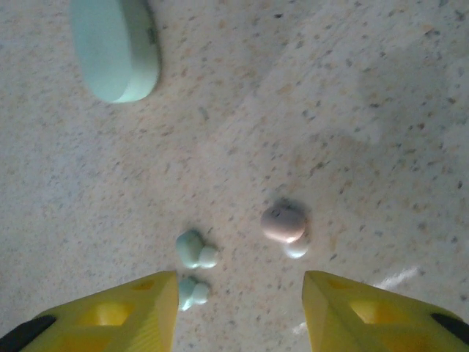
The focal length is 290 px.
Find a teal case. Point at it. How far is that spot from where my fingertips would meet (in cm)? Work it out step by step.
Where the fingertips would meet: pixel (239, 285), depth: about 9.3 cm
Teal case: pixel (114, 48), depth: about 13.6 cm
Ahead = object depth - fingertip depth = 13.6 - 9.3 = 4.3 cm
Right of the fingertips: about -5.9 cm
Down from the fingertips: about -9.7 cm
Total distance = sqrt(ahead^2 + right^2 + down^2) = sqrt(4.3^2 + (-5.9)^2 + (-9.7)^2) = 12.1 cm
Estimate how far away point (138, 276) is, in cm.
21.8
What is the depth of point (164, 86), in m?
0.160
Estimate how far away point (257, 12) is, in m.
0.127
